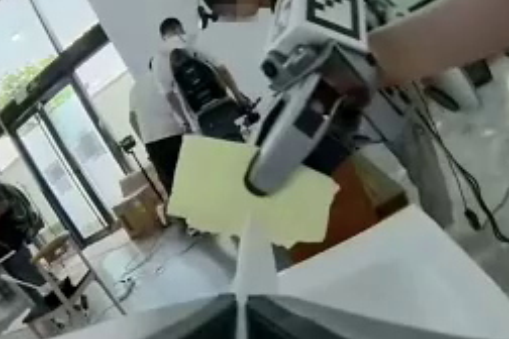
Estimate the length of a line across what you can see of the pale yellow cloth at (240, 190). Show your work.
Physical size ≈ 12.9 cm
Endpoints: (176, 177), (328, 210)
Apparent size = √((328 − 176)² + (210 − 177)²) = 156 px
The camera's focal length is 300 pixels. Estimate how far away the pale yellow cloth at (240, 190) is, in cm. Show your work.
Distance from the camera = focal length × physical size / apparent size = 300 × 12.9 / 156 = 24.8 cm
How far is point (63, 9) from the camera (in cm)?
396.8
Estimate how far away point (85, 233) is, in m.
4.77
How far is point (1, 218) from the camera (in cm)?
180.1
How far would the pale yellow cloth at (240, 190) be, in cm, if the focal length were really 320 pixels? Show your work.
Distance from the camera = focal length × physical size / apparent size = 320 × 12.9 / 156 = 26.5 cm
